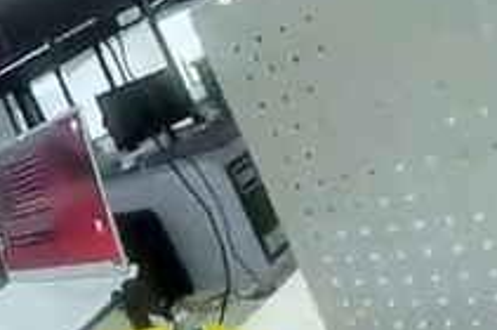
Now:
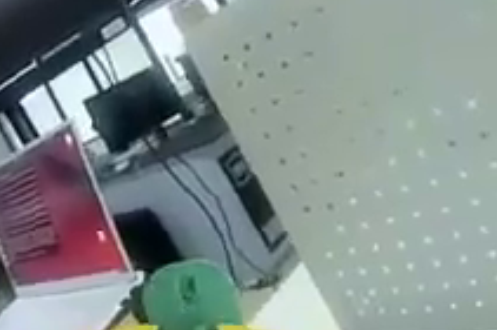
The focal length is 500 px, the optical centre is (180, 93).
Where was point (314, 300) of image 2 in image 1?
[308, 310]
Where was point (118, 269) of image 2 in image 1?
[112, 261]
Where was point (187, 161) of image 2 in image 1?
[195, 163]
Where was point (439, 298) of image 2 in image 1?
[435, 313]
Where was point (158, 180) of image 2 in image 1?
[164, 181]
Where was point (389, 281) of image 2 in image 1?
[385, 293]
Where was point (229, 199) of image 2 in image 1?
[233, 206]
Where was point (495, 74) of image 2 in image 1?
out of view
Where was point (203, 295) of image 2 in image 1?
moved
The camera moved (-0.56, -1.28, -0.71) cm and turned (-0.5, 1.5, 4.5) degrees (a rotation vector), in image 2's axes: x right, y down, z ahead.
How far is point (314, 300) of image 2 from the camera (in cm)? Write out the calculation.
In image 1: (308, 310)
Lens distortion: too large to triangulate
Depth by eye ≈ 59.6 cm
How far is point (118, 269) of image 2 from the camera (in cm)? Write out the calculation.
In image 1: (112, 261)
Lens distortion: too large to triangulate
Depth by eye ≈ 68.0 cm
